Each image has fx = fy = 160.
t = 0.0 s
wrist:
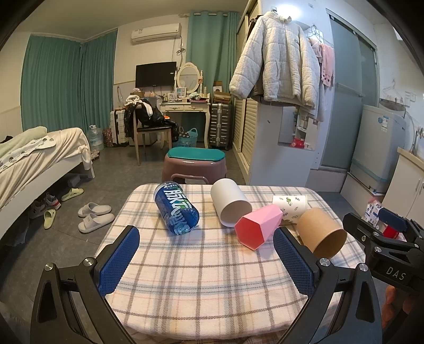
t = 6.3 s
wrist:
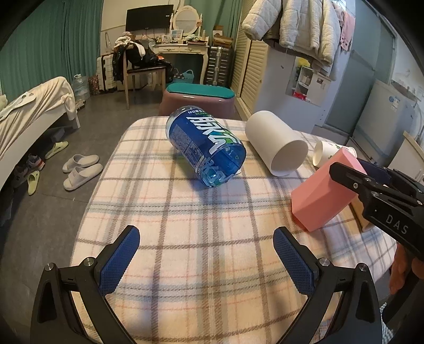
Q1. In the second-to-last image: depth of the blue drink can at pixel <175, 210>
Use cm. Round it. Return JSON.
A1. {"estimate_cm": 28}

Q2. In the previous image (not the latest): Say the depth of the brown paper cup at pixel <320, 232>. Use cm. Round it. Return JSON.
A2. {"estimate_cm": 22}

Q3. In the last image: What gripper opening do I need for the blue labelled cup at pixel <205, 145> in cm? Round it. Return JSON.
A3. {"estimate_cm": 6}

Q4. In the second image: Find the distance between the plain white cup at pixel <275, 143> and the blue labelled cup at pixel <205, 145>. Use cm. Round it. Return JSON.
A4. {"estimate_cm": 10}

